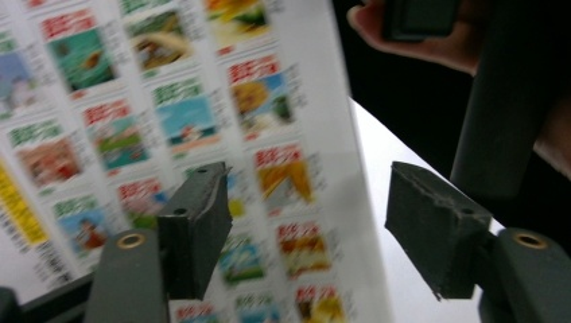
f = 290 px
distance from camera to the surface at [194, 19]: 0.150 m
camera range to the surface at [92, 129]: 0.154 m
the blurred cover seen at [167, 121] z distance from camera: 0.153 m
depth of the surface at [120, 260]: 0.062 m
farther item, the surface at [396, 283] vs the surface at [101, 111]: the surface at [396, 283]
